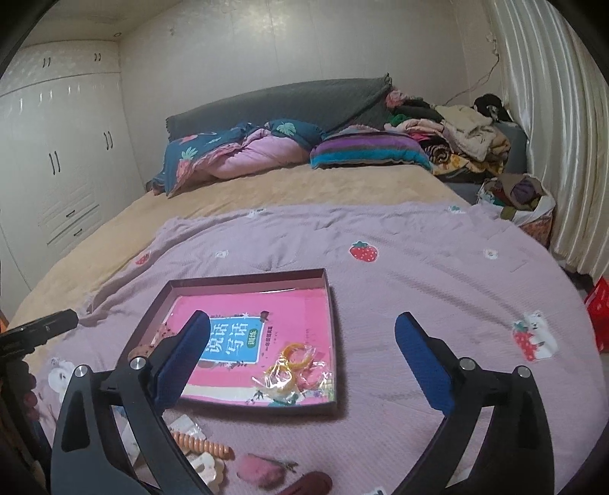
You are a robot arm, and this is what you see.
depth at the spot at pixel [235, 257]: 497 mm
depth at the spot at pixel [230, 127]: 1833 mm
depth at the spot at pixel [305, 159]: 1277 mm
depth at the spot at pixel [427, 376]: 73 mm
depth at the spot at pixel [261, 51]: 1562 mm
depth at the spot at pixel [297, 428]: 195 mm
